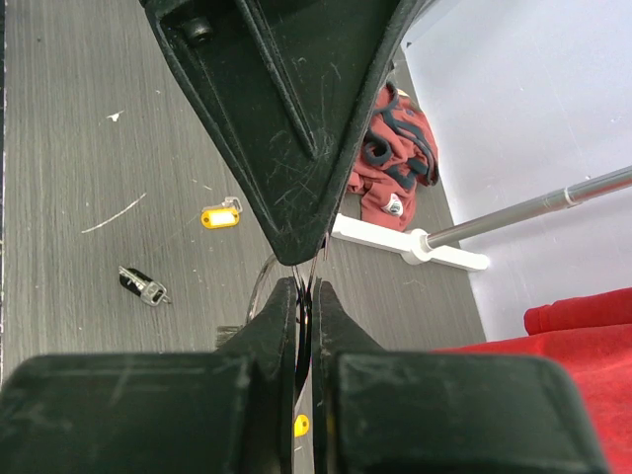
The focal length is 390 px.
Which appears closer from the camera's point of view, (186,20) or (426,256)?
(186,20)

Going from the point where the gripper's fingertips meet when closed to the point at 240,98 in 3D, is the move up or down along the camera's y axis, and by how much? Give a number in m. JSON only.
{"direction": "up", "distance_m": 0.057}

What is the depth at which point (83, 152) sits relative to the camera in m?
0.406

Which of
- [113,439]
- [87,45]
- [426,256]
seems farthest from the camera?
[426,256]

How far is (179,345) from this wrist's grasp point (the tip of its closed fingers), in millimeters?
300

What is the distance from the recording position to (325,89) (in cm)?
10.3

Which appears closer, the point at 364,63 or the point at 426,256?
the point at 364,63

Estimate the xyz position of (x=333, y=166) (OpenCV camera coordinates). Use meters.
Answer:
(0.006, -0.021, 0.109)

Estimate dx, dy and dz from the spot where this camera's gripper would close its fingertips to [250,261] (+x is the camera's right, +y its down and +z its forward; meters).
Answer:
(-0.072, 0.007, 0.331)

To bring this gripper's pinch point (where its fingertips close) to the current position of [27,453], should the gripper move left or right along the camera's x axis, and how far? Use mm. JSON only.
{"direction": "left", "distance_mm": 20}

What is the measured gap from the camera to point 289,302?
114 mm

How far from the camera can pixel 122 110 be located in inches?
17.53

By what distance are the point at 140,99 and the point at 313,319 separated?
45.7 centimetres

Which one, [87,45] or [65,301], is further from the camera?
[87,45]

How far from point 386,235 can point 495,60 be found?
1.381 ft

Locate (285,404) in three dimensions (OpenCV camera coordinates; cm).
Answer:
(-0.4, 2.4, 5.7)

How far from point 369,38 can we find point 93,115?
424mm

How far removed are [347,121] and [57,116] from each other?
0.417 meters

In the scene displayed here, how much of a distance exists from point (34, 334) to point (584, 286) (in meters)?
0.732

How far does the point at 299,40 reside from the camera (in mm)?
99

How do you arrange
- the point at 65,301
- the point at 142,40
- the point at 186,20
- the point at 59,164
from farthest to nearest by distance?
the point at 142,40 > the point at 59,164 > the point at 65,301 > the point at 186,20

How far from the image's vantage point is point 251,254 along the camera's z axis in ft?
1.587

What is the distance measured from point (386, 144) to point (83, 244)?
431 millimetres

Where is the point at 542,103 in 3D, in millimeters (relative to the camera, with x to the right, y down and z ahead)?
(398, -237, 658)

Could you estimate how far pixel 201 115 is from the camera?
0.343ft

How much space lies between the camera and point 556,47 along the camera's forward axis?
0.641 m

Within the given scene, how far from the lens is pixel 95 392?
3.2 centimetres
